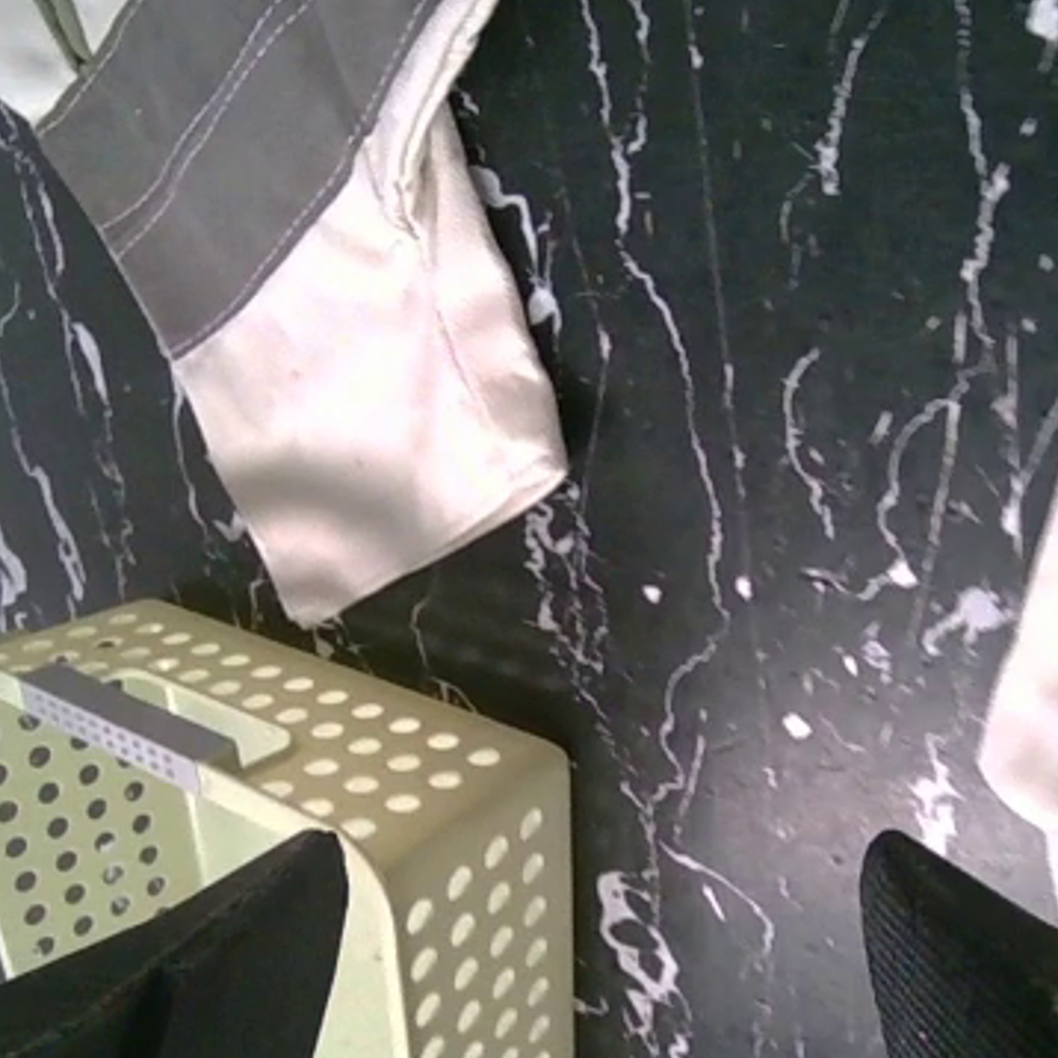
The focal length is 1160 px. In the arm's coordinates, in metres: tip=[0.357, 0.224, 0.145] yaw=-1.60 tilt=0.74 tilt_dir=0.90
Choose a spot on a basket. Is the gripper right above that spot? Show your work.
Basket: pixel (131, 749)
Where the gripper would land: (971, 583)
Error right in the picture ~ -0.184 m
Error up in the picture ~ -0.060 m
Picture right, in the arm's axes = (cos(yaw), sin(yaw)) = (cos(-1.60), sin(-1.60)) = (-0.029, -1.000)
Picture up, in the arm's axes = (-sin(yaw), cos(yaw)) = (1.000, -0.029)
Move = error right * picture right + error up * picture up = -0.184 * (-0.029, -1.000) + (-0.060) * (1.000, -0.029) = (-0.055, 0.186) m
Target = tip + move = (0.357, 0.224) + (-0.055, 0.186) = (0.302, 0.410) m
Length of the move = sqrt((-0.055)**2 + 0.186**2) = 0.194 m
Lined up (within 0.02 m)? 0.194 >= 0.02, so no
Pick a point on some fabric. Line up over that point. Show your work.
Fabric: pixel (249, 134)
Where the gripper would land: (971, 583)
Error right in the picture ~ -0.195 m
Error up in the picture ~ 0.085 m
Picture right, in the arm's axes = (cos(yaw), sin(yaw)) = (cos(-1.60), sin(-1.60)) = (-0.029, -1.000)
Picture up, in the arm's axes = (-sin(yaw), cos(yaw)) = (1.000, -0.029)
Move = error right * picture right + error up * picture up = -0.195 * (-0.029, -1.000) + 0.085 * (1.000, -0.029) = (0.091, 0.193) m
Target = tip + move = (0.357, 0.224) + (0.091, 0.193) = (0.448, 0.417) m
Length of the move = sqrt(0.091**2 + 0.193**2) = 0.213 m
Already lined up (within 0.02 m)? 0.213 >= 0.02, so no
